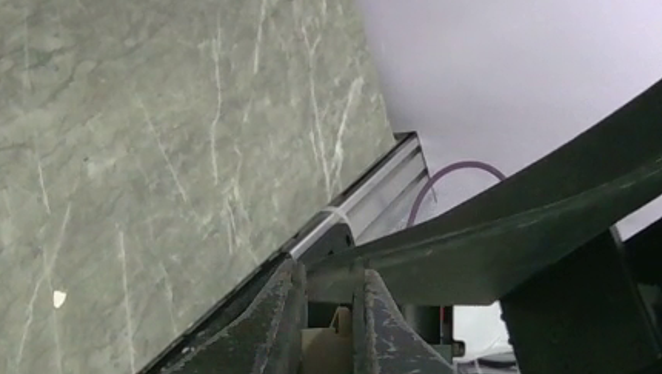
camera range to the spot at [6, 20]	38.1 cm
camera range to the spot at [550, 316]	19.2 cm
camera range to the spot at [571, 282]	18.8 cm
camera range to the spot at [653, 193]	16.4 cm
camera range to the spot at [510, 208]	16.7 cm
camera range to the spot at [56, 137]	40.1 cm
